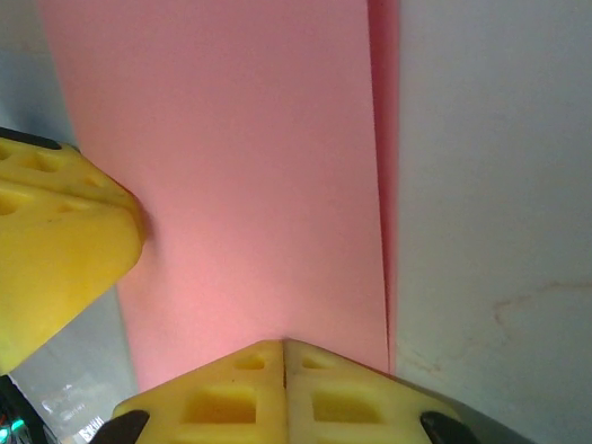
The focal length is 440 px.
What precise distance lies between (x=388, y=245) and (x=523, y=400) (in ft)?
0.092

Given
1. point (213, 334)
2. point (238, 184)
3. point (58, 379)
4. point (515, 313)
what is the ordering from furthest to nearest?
point (58, 379)
point (213, 334)
point (238, 184)
point (515, 313)

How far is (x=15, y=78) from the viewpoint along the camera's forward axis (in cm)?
14.2

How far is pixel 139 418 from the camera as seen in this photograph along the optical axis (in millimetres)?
62

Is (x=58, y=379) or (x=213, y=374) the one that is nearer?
(x=213, y=374)

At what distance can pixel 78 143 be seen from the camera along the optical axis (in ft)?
0.417

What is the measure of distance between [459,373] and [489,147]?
0.116ft

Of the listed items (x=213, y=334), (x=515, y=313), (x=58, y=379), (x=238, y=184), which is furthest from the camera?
(x=58, y=379)

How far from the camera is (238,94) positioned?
0.255ft

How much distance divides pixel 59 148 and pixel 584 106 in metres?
0.128

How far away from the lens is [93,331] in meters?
0.181

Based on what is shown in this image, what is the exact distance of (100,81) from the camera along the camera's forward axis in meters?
0.107

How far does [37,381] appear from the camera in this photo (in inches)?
11.89

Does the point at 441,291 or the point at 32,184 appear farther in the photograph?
the point at 32,184

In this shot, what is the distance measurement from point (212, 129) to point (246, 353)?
0.044 m

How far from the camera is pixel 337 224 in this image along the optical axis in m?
0.074

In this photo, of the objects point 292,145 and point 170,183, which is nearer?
point 292,145

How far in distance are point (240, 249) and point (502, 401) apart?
2.13 inches

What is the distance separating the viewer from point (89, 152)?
12.4 cm

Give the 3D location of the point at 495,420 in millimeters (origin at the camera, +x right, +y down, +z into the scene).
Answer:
(30, 30, 68)

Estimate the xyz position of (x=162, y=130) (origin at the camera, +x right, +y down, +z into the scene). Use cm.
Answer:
(-3.0, -2.1, 9.7)

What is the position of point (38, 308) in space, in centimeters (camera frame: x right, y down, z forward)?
(-5.7, 1.9, 9.6)

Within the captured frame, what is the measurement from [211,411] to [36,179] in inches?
2.91
